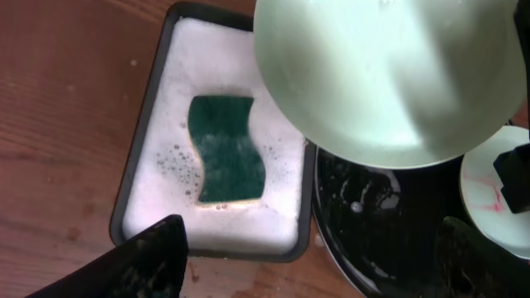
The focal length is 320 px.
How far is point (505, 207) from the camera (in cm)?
46.3
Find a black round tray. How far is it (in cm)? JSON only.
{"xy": [389, 223], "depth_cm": 40.7}
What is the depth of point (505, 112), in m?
0.198
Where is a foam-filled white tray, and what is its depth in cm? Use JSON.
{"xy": [137, 139], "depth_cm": 32.9}
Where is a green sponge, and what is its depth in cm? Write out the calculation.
Pixel: (226, 148)
Edge pixels: (219, 96), (234, 200)
Size in pixels = sqrt((234 - 219)^2 + (200 - 96)^2) = 105 px
Actual size ≈ 11.3 cm
Depth = focal length * actual size / size in pixels = 320 * 11.3 / 105 = 34.4 cm
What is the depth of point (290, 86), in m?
0.242
